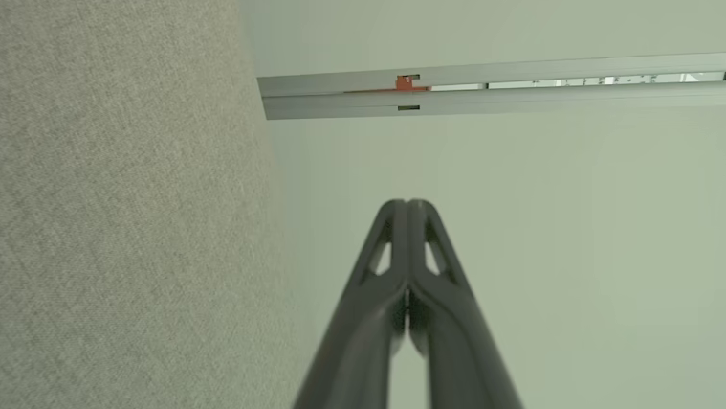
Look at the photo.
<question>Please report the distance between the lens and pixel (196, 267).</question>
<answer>about 11.4 in</answer>
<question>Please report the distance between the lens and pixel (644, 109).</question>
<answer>about 26.9 in</answer>
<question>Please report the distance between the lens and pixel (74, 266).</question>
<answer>about 7.7 in</answer>
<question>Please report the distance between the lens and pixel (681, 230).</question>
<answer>about 30.8 in</answer>
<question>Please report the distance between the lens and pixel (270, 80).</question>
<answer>about 29.2 in</answer>
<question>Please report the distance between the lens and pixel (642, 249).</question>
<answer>about 32.0 in</answer>
